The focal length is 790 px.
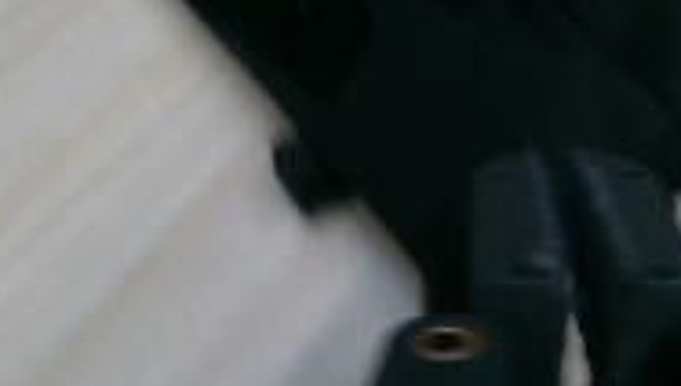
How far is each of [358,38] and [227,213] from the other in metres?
0.041

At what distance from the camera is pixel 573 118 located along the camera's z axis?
12.3 cm

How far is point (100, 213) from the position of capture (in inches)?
6.20

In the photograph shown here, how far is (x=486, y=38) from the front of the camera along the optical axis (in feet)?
0.462

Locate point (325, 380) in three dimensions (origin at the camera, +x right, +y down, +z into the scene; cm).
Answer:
(-0.2, 3.1, 13.6)

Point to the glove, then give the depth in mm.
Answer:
(446, 5), 146 mm

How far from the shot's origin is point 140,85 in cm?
17.1

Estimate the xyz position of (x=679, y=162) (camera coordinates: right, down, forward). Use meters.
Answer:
(0.059, -0.005, 0.131)

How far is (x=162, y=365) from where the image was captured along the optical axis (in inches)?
5.59

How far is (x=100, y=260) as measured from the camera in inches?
6.02

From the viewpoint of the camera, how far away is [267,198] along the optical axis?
0.154 meters

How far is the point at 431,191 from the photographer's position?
0.415 feet

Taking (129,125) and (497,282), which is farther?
(129,125)

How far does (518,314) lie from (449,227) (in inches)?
1.69

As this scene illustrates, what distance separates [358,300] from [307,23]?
5.3cm

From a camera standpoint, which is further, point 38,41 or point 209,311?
point 38,41

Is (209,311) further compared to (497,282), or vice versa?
(209,311)

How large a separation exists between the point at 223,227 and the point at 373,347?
1.45 inches
